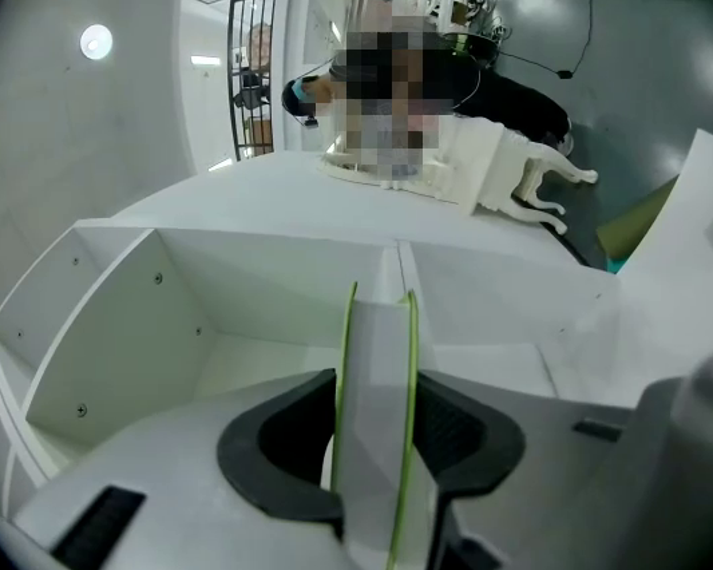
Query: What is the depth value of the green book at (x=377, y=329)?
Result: 0.102m.
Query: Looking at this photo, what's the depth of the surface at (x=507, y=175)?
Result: 0.738m.
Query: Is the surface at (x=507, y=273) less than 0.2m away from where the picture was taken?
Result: No.
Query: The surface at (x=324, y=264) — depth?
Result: 0.222m.
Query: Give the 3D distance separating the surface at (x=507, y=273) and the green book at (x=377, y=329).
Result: 0.251m.
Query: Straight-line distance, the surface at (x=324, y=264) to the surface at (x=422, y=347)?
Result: 0.138m.
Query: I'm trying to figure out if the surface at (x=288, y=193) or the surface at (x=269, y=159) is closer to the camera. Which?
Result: The surface at (x=288, y=193).
